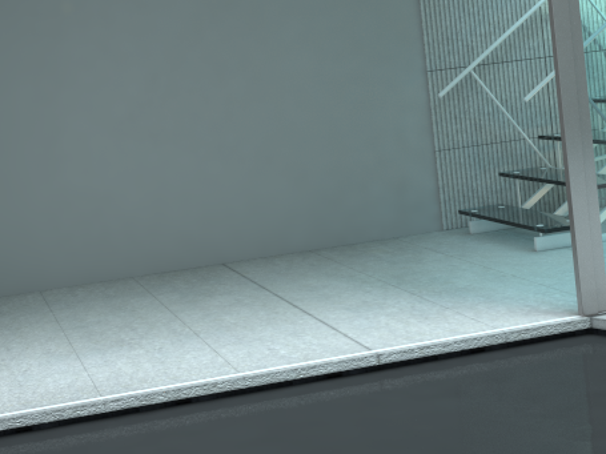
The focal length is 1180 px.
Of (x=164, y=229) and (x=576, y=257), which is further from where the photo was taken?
(x=164, y=229)

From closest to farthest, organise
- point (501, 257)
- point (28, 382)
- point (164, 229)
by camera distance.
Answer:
point (28, 382)
point (501, 257)
point (164, 229)

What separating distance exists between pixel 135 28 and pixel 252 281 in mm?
1331

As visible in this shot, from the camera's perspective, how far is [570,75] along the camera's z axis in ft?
13.1

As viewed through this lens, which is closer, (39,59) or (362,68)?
(39,59)

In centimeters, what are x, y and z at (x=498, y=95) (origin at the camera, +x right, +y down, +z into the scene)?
(99, -68, 611)

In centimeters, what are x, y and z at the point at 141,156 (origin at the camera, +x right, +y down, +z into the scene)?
(-77, -33, 558)

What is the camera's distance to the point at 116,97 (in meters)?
5.51

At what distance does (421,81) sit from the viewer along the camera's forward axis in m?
5.99

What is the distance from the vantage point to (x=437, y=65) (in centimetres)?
599

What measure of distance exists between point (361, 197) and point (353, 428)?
269 centimetres

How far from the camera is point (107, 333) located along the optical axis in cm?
450

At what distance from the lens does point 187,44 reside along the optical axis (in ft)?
18.3

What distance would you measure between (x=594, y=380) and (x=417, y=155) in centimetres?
255

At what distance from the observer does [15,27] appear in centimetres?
532

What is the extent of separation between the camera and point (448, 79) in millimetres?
6012

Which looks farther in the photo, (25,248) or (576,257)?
(25,248)

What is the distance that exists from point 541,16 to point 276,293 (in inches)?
88.3

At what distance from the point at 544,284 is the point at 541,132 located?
1.73m

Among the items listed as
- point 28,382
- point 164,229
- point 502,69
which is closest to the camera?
point 28,382

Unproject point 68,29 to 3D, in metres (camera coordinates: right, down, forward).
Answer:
(-1.09, -0.92, 5.40)

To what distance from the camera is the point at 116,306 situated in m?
4.98

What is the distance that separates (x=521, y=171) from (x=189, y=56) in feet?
5.73
